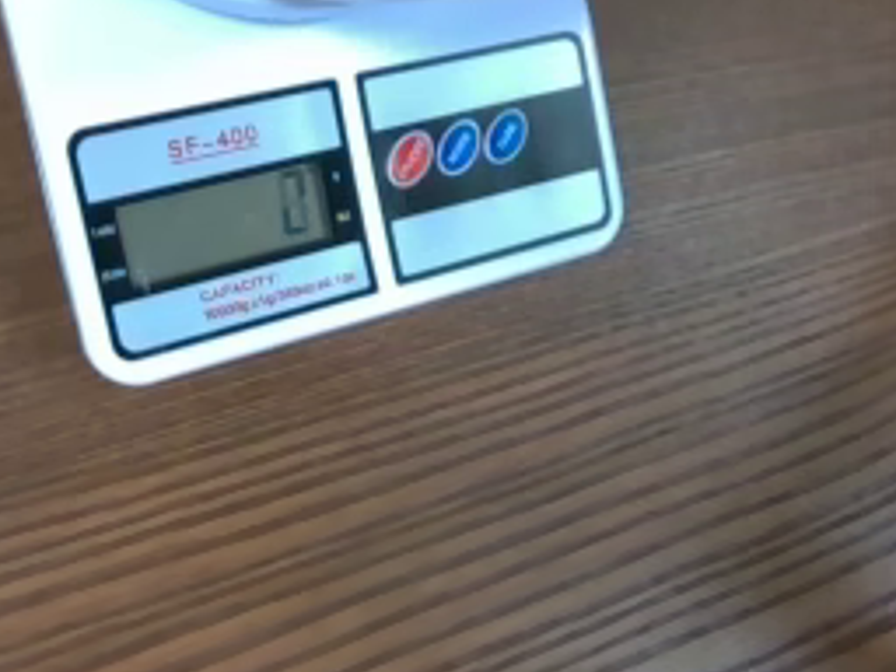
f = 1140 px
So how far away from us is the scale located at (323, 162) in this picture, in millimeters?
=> 286 mm.
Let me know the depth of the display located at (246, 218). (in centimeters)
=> 27.8 cm.
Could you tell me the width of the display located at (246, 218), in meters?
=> 0.020 m.
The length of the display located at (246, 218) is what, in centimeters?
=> 5.1 cm.
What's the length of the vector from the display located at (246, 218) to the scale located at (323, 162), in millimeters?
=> 24 mm.
